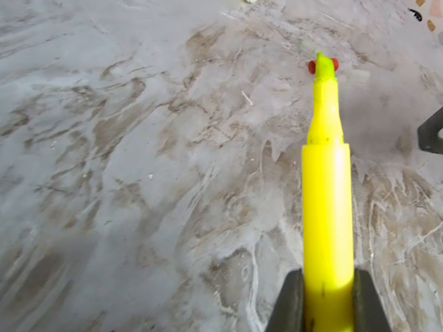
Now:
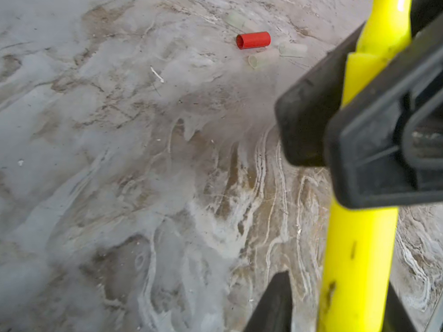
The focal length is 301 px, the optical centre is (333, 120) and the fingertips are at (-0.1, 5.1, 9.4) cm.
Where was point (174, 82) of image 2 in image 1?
[261, 105]
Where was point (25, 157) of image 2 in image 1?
[153, 171]
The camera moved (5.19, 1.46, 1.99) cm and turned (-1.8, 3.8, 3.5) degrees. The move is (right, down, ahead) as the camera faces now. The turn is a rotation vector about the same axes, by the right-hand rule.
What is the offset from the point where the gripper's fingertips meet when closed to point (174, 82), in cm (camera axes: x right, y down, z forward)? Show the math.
In image 1: (261, 105)
Lens distortion: small
Without the rotation = (261, 105) rotated by (1.8, -3.8, -3.5) degrees = (238, 100)
Parallax in x = 238 − 174 = 64 px
Pixels from centre = 238 − 333 = -95 px
Depth = (focal length × move right − pixels from centre × move ahead) / parallax = (301 × 5.19 − (-95) × 1.99) / 64 = (1562.19 − (-189.05)) / 64 = 1751.24 / 64 = 27.4 cm
Right of the camera ≈ -14.6 cm
Down from the camera ≈ -3.2 cm
From the fingertips = (right, down, depth) − fingertips = (-14.6, -3.2, 27.4) − (-0.1, 5.1, 9.4) = (-14.5, -8.3, 18.0) cm
If I closed now, would that point be between the fingertips? no
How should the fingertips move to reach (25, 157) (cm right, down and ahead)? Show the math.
In image 1: (153, 171)
Lens distortion: small
Without the rotation = (153, 171) rotated by (1.8, -3.8, -3.5) degrees = (129, 175)
Parallax in x = 129 − 25 = 104 px
Pixels from centre = 129 − 333 = -204 px
Depth = (focal length × move right − pixels from centre × move ahead) / parallax = (301 × 5.19 − (-204) × 1.99) / 104 = (1562.19 − (-405.96)) / 104 = 1968.15 / 104 = 18.9 cm
Right of the camera ≈ -19.4 cm
Down from the camera ≈ 2.1 cm
From the fingertips = (right, down, depth) − fingertips = (-19.4, 2.1, 18.9) − (-0.1, 5.1, 9.4) = (-19.3, -3.0, 9.5) cm
If I closed now, would that point be between the fingertips? no
